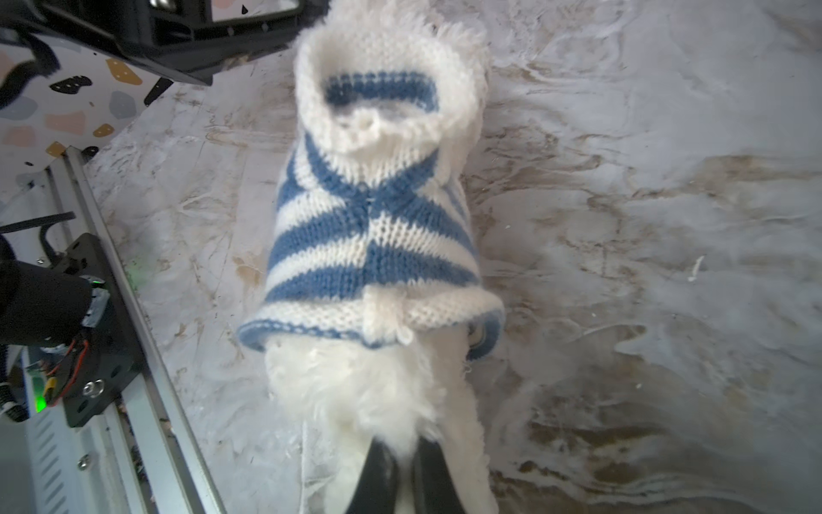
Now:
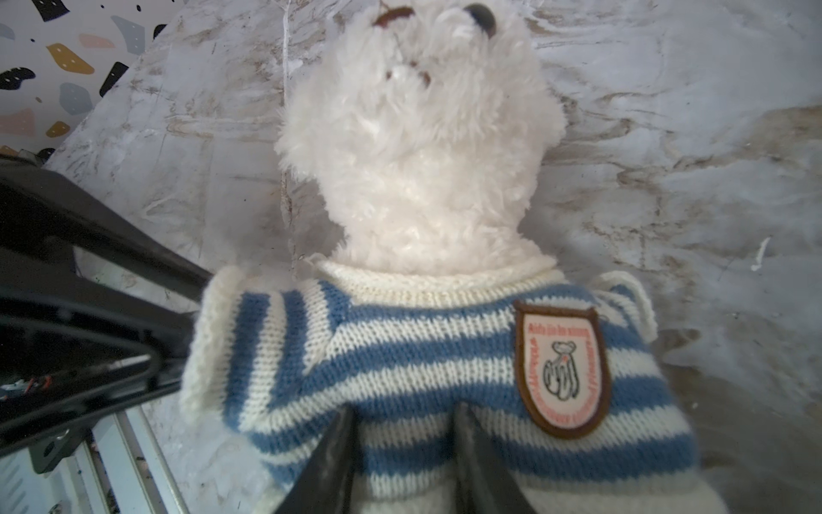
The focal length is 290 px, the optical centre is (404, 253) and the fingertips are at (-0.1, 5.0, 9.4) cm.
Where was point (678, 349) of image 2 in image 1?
[628, 341]
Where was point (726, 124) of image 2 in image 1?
[675, 165]
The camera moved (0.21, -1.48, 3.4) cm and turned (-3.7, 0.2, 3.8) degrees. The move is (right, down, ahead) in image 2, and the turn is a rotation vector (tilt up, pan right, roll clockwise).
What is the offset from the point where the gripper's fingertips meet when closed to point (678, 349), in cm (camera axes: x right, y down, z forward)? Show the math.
In image 1: (628, 341)
Lens distortion: small
Without the rotation = (628, 341) rotated by (3.7, -0.2, -3.8) degrees = (628, 306)
Shift in x = 628 - 678 = -50 px
Pixels from centre = 628 - 404 = 224 px
Depth = (focal length × move right - pixels from centre × move ahead) / shift = (290 × 0.21 - 224 × 3.4) / (-50) = (60.9 - 761.6) / (-50) = -700.7 / (-50) = 14.0 cm
Right of the camera ≈ 13.2 cm
Down from the camera ≈ 4.4 cm
From the fingertips = (right, down, depth) - fingertips = (13.2, 4.4, 14.0) - (-0.1, 5.0, 9.4) = (13.3, -0.6, 4.6) cm
Between the fingers? no
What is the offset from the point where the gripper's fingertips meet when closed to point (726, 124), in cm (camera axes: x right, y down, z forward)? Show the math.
In image 1: (675, 165)
Lens distortion: small
Without the rotation = (675, 165) rotated by (3.7, -0.2, -3.8) degrees = (672, 126)
Shift in x = 672 - 726 = -54 px
Pixels from centre = 672 - 404 = 268 px
Depth = (focal length × move right - pixels from centre × move ahead) / shift = (290 × 0.21 - 268 × 3.4) / (-54) = (60.9 - 911.2) / (-54) = -850.3 / (-54) = 15.7 cm
Right of the camera ≈ 17.5 cm
Down from the camera ≈ -6.5 cm
From the fingertips = (right, down, depth) - fingertips = (17.5, -6.5, 15.7) - (-0.1, 5.0, 9.4) = (17.6, -11.5, 6.3) cm
Between the fingers? no
